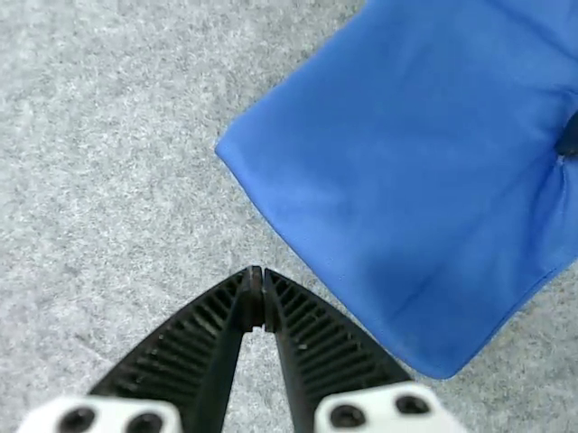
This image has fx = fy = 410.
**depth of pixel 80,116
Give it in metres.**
0.206

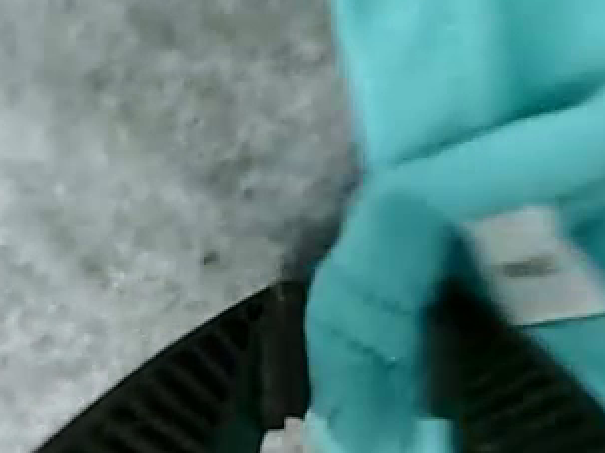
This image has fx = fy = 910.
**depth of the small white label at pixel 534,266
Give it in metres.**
0.107

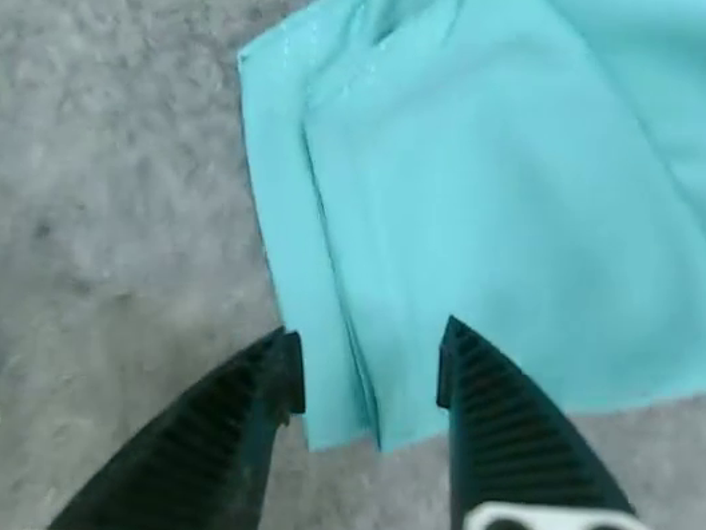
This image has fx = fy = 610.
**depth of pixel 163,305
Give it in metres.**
0.156

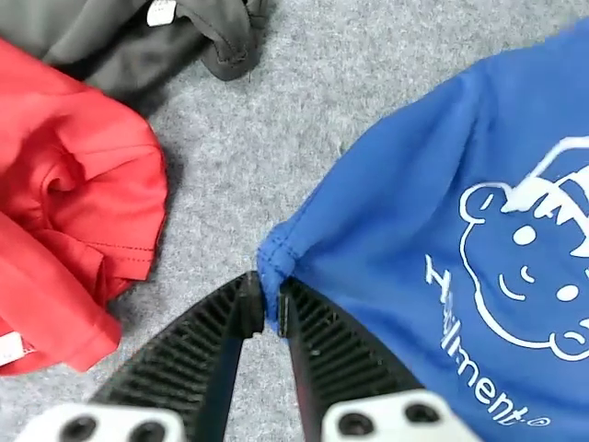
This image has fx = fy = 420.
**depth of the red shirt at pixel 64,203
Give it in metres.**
0.226

